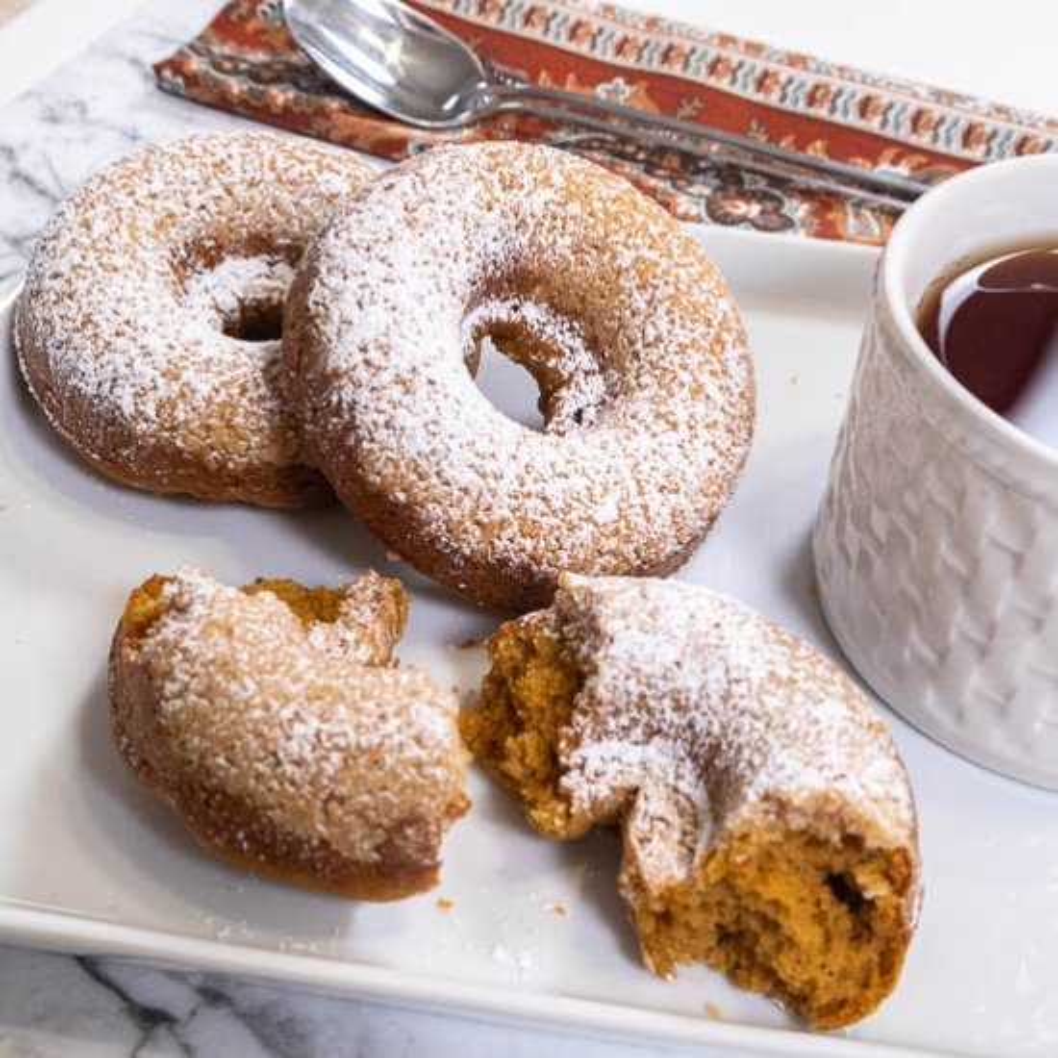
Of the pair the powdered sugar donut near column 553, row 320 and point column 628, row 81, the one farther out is point column 628, row 81.
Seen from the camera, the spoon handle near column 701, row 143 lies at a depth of forty-eight centimetres.
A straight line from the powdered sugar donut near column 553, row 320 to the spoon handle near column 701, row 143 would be twelve centimetres long.
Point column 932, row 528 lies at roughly thirty-three centimetres from the camera.
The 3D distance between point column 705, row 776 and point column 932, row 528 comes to five centimetres.
